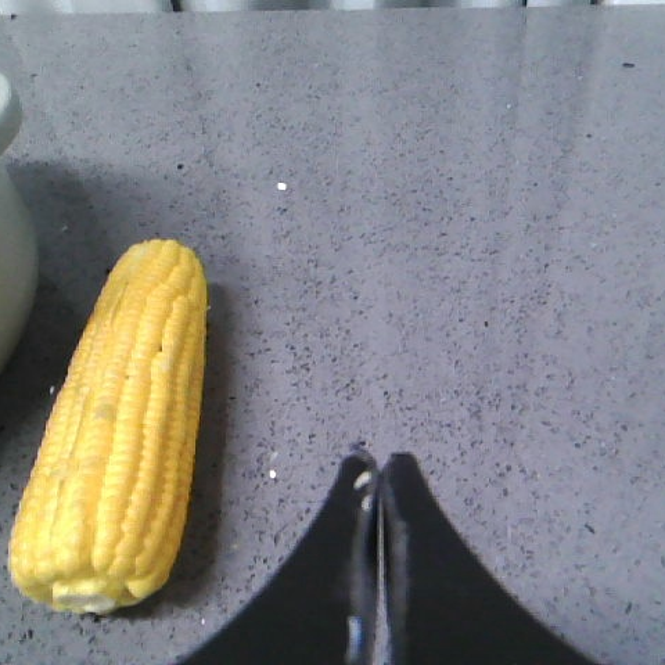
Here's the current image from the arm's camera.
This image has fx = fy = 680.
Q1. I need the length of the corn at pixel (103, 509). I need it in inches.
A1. Around 6.0in, longest side.

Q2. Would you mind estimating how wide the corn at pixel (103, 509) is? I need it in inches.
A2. I'd say 1.9in.

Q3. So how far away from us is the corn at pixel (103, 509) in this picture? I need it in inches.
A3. About 8.1in from the camera.

